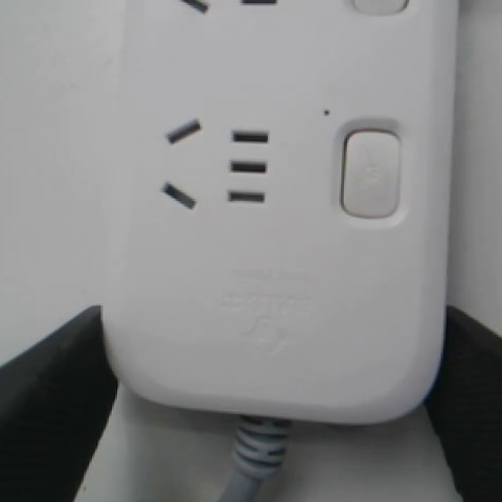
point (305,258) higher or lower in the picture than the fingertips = higher
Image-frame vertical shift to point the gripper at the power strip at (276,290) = up
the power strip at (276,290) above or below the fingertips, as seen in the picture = above
